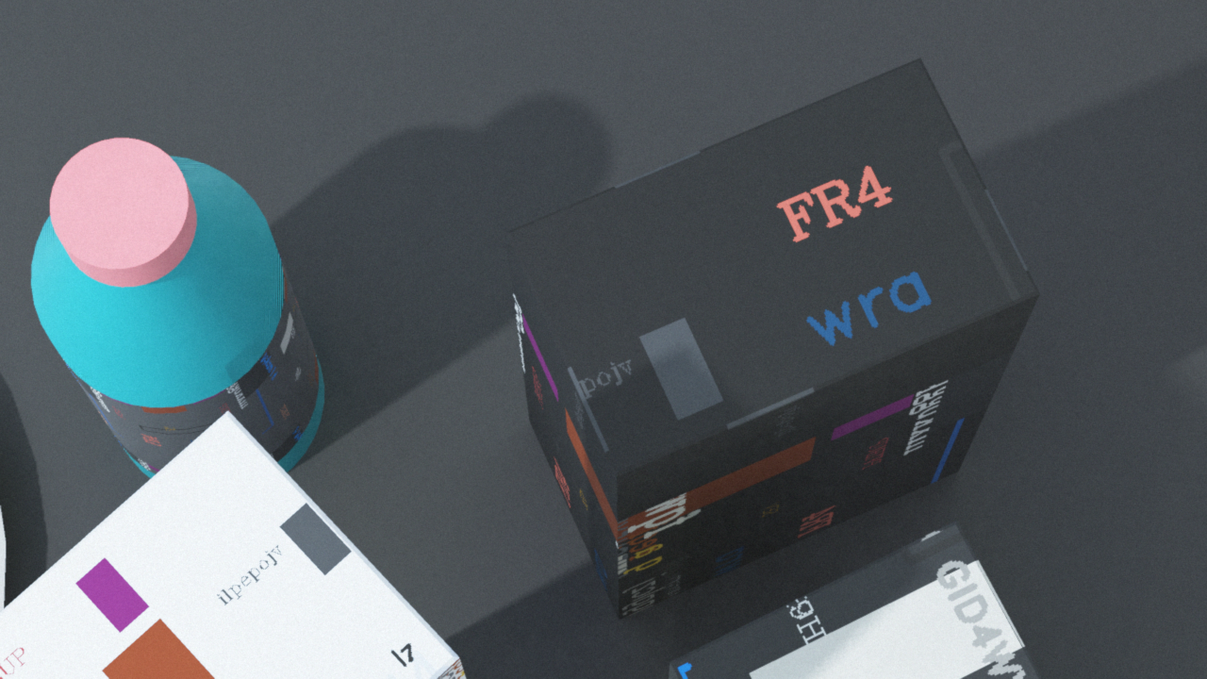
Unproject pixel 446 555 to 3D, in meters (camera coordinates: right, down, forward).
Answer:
(-0.042, 0.057, 0.778)

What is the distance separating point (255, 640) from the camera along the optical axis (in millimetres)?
490

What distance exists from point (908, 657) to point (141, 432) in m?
0.211

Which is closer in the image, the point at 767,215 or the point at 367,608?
the point at 367,608

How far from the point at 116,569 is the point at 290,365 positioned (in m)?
0.235

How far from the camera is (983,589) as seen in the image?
61.5 centimetres

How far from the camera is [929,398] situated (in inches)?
26.73

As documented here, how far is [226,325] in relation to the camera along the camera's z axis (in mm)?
671

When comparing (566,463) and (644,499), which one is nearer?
(644,499)

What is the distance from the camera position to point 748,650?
61.2 centimetres

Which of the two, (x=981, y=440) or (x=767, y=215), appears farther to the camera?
(x=981, y=440)

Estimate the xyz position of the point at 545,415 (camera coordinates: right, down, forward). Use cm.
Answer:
(-1.4, 1.9, 72.9)

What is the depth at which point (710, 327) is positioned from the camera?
24.62 inches

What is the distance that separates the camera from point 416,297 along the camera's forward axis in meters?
0.798

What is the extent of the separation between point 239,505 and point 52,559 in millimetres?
296

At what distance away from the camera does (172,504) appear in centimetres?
49.7

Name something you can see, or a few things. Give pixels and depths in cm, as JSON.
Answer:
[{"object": "box", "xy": [767, 335], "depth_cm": 62.5}]

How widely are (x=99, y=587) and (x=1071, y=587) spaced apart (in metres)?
0.351
